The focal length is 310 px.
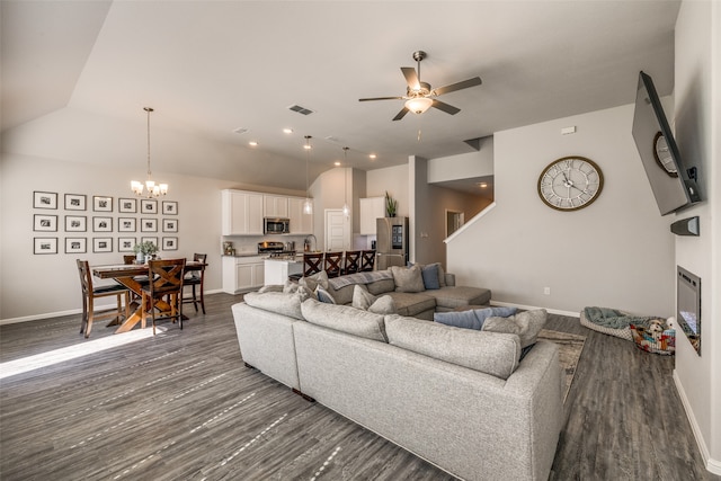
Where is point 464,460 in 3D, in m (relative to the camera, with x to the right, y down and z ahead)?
(0.53, 1.12, 1.56)

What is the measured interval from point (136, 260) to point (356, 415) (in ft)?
14.4

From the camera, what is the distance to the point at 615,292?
4527 millimetres

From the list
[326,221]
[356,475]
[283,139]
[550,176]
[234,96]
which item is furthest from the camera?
[326,221]

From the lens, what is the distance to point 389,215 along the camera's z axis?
26.5 ft

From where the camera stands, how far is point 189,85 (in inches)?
146

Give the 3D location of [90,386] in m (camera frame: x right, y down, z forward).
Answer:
(-2.42, 1.31, 2.75)

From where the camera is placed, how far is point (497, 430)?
4.67ft

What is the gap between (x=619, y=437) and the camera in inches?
79.4

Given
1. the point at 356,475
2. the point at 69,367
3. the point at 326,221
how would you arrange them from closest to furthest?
the point at 356,475, the point at 69,367, the point at 326,221

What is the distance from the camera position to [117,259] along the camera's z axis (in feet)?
18.8

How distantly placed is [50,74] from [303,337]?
13.3 feet

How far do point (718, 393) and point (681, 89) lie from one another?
232 cm

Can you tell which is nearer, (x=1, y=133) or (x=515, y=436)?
(x=515, y=436)

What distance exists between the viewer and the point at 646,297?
431 centimetres

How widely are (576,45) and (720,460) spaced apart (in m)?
3.39

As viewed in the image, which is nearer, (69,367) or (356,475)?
(356,475)

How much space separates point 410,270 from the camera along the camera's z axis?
457cm

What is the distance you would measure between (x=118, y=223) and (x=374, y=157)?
5.39 metres

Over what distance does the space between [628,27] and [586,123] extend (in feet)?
7.24

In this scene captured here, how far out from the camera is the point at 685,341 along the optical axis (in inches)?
94.1

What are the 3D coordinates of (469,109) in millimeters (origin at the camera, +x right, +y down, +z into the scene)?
(1602, -1925, 4520)

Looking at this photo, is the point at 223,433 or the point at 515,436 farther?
the point at 223,433
